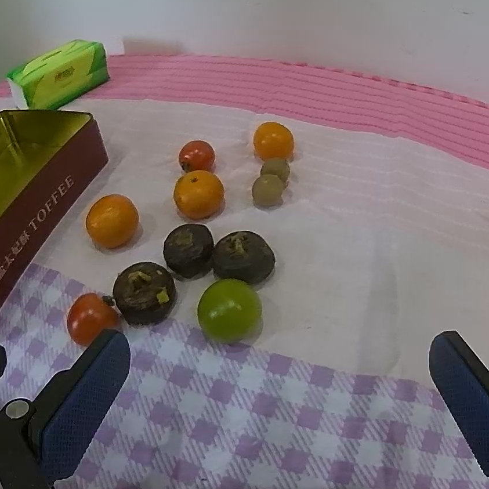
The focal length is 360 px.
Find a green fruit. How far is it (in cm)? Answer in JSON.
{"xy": [230, 305], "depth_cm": 18.7}
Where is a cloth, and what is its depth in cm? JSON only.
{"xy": [433, 210], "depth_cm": 28.1}
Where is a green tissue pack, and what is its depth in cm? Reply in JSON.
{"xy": [56, 77], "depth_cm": 37.3}
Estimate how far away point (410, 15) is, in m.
0.374
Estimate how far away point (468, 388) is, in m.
0.077
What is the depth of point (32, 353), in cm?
18.6
